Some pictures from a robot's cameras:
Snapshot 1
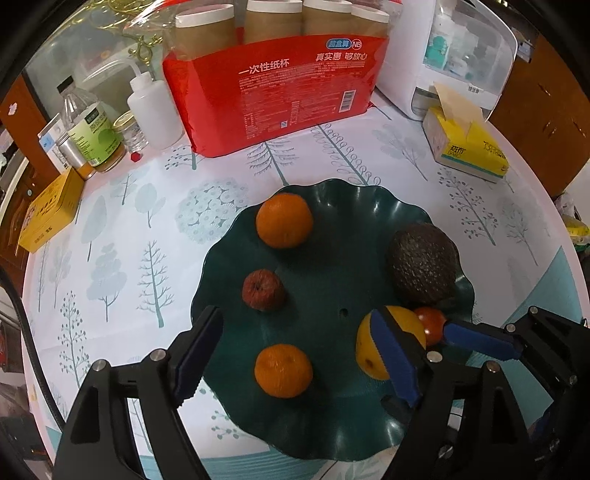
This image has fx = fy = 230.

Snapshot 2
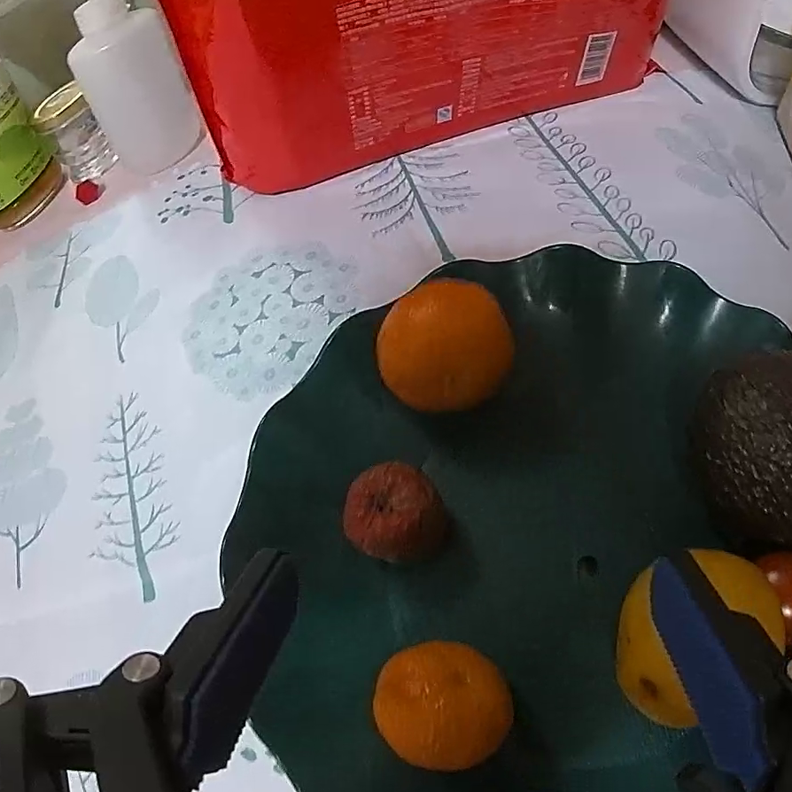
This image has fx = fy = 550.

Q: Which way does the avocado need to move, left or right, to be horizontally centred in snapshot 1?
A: left
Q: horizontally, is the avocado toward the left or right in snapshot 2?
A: right
